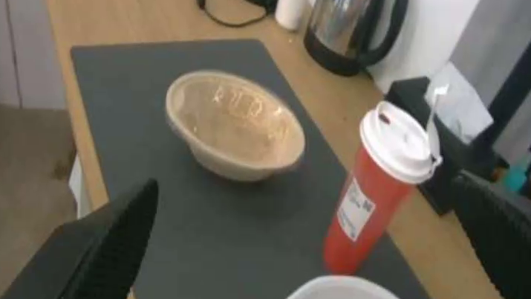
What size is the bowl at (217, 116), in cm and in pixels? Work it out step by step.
Actual size ≈ 20.6 cm
Edges: (169, 87), (294, 164)
Size in pixels = √((294 − 169)² + (164 − 87)²) = 147 px
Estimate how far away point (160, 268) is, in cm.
44.3
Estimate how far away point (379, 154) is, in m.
0.40
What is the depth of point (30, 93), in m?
1.54
